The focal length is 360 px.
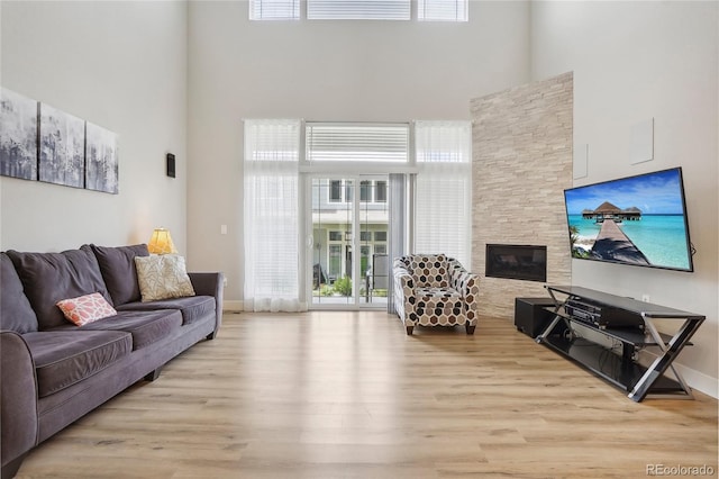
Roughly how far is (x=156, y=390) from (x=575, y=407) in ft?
10.1

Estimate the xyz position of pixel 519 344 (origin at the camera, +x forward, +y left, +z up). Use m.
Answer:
(3.97, -1.75, -1.15)

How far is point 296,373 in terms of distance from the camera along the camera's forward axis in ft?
10.2

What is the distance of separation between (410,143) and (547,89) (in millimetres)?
1934

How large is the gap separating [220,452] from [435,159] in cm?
468

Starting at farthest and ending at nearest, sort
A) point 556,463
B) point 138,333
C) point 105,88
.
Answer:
1. point 105,88
2. point 138,333
3. point 556,463

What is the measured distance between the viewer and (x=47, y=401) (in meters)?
1.94

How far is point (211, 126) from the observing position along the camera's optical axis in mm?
5559

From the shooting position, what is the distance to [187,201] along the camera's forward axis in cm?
557

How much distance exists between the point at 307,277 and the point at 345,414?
3.37m

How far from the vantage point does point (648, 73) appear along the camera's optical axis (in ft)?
10.9

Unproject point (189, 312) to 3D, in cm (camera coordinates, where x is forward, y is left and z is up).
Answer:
(338, 158, -67)

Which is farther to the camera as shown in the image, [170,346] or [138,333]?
[170,346]

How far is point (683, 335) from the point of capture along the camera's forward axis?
267cm

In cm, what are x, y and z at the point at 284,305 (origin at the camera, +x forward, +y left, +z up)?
(551, 113, -100)

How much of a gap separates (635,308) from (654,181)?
39.7 inches

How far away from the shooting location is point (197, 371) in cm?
316

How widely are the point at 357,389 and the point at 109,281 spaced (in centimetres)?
250

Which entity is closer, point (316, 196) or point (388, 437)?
point (388, 437)

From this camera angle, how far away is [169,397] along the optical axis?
266 centimetres

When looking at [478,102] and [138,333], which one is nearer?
[138,333]

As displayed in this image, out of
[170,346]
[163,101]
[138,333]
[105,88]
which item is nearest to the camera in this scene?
[138,333]

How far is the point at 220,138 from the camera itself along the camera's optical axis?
5.57 meters
